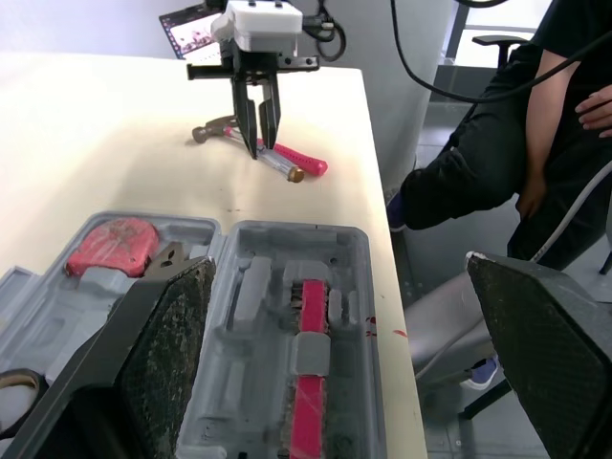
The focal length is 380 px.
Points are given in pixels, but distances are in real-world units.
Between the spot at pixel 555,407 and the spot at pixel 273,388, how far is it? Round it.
18 centimeters
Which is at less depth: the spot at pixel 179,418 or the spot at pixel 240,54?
the spot at pixel 179,418
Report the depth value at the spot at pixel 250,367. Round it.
24 centimeters
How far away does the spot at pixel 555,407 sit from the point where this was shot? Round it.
7 centimeters
